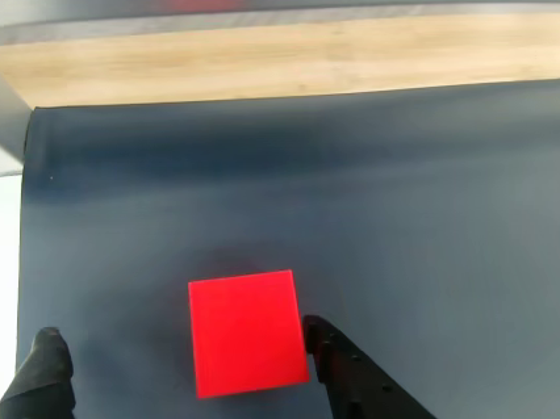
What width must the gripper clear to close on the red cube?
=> 30 mm
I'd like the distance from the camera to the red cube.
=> 88 mm
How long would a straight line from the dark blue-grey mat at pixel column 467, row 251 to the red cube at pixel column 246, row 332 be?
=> 100 mm
